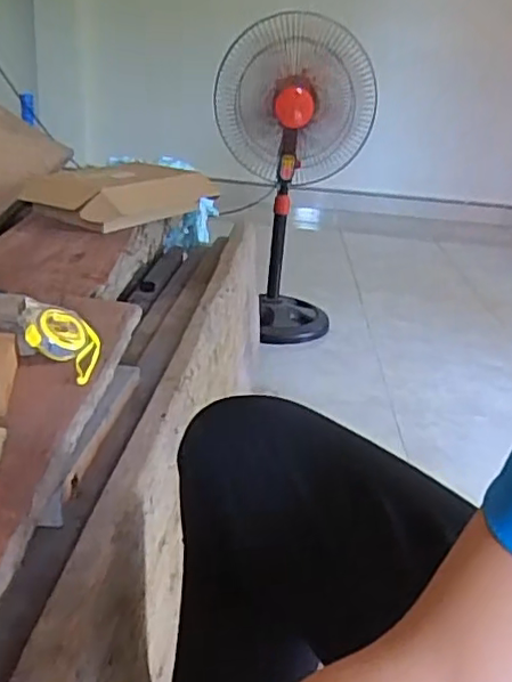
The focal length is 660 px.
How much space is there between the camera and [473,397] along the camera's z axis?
1730mm

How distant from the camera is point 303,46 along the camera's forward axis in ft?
5.303

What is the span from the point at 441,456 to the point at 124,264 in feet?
2.651

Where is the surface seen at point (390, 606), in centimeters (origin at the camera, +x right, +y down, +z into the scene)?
(10.8, 21.3, 52.2)

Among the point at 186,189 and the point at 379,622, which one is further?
the point at 186,189

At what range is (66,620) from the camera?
481 millimetres

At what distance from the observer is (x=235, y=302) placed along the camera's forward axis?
48.33 inches

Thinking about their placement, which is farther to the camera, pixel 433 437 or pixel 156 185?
pixel 433 437

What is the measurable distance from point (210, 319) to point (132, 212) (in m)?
0.330

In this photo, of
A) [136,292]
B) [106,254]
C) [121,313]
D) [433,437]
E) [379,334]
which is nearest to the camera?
[121,313]

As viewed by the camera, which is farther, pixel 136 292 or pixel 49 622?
pixel 136 292

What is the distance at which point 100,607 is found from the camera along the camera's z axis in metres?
0.513

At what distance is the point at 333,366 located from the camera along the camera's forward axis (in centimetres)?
182.8

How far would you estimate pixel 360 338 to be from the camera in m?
1.956

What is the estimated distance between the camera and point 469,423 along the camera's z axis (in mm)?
1603

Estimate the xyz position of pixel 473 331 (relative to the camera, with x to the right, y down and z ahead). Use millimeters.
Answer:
(710, -31, 2158)

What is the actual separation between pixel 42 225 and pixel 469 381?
1.187m

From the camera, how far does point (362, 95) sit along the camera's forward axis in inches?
63.68

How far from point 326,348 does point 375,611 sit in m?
1.407

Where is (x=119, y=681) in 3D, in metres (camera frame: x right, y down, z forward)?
(-0.137, 0.341, 0.647)

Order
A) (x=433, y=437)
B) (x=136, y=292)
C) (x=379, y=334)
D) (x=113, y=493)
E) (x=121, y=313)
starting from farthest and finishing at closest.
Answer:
(x=379, y=334)
(x=433, y=437)
(x=136, y=292)
(x=121, y=313)
(x=113, y=493)

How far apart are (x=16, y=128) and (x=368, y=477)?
1.444 m

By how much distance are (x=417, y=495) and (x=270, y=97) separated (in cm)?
131.3
